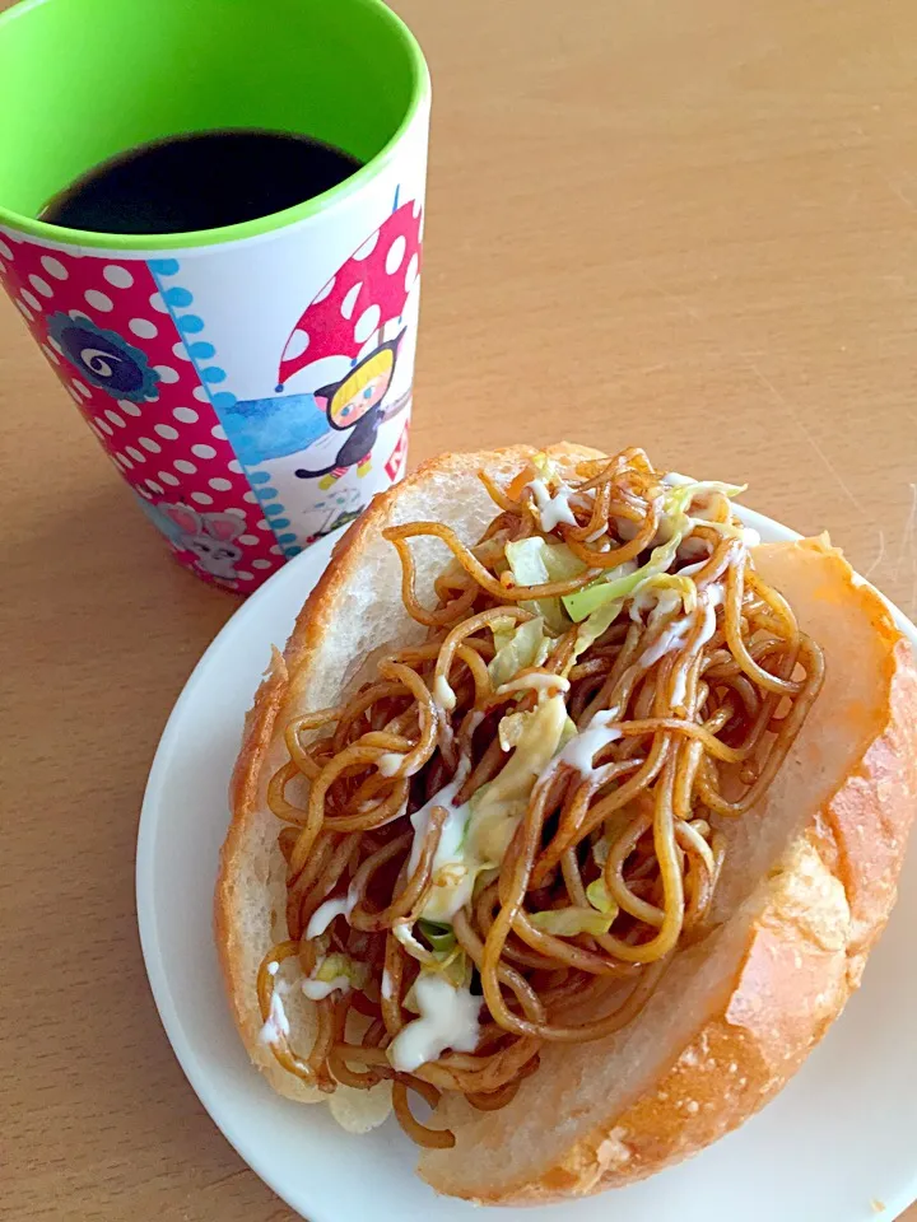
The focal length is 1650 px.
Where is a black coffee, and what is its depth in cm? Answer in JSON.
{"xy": [200, 182], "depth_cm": 34.3}
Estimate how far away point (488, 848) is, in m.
0.320
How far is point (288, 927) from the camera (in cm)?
33.3
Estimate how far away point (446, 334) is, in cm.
44.3
